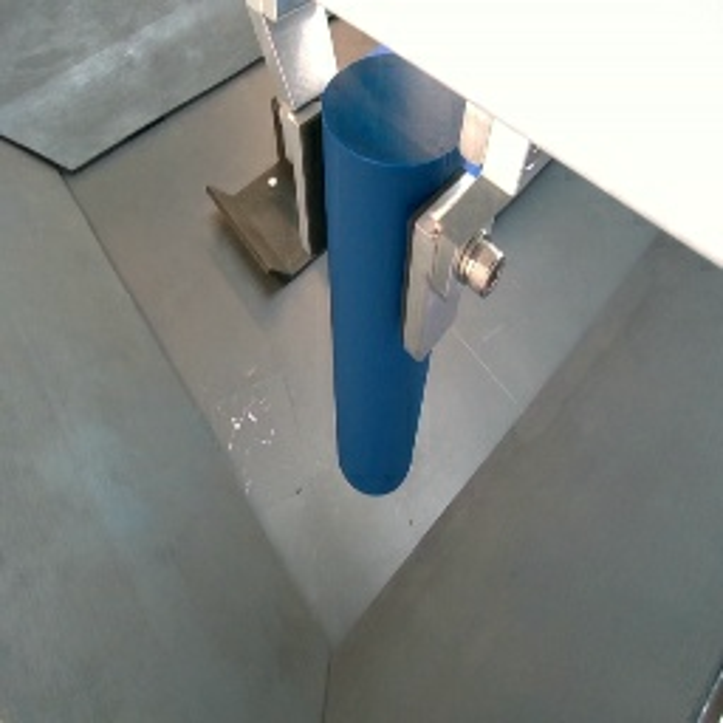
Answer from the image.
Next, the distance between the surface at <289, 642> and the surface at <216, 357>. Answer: about 9 inches
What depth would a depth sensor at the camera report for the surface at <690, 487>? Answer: about 11 inches
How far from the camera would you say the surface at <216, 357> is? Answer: about 18 inches
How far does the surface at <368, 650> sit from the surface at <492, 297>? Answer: about 12 inches
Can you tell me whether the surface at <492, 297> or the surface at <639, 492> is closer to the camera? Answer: the surface at <639, 492>
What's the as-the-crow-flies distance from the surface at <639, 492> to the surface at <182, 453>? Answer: about 14 inches
